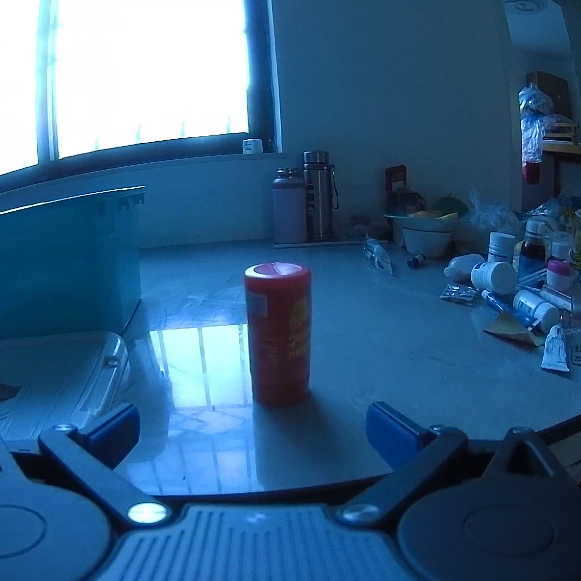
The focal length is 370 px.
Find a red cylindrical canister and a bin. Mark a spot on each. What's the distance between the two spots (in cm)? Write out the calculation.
Red cylindrical canister: at (278, 334), depth: about 25.7 cm
Bin: at (38, 265), depth: about 34.9 cm
Offset in the image plane: about 26.6 cm
Depth offset = 34.9 - 25.7 = 9.2 cm
Total distance = sqrt(offset in the image plane^2 + depth offset^2) = sqrt(26.6^2 + 9.2^2) = 28.1 cm
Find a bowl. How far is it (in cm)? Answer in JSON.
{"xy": [425, 236], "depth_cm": 69.6}
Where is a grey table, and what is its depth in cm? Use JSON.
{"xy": [407, 354], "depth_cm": 34.7}
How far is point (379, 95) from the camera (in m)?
0.841
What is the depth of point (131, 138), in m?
0.986
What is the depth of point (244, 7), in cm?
83.1
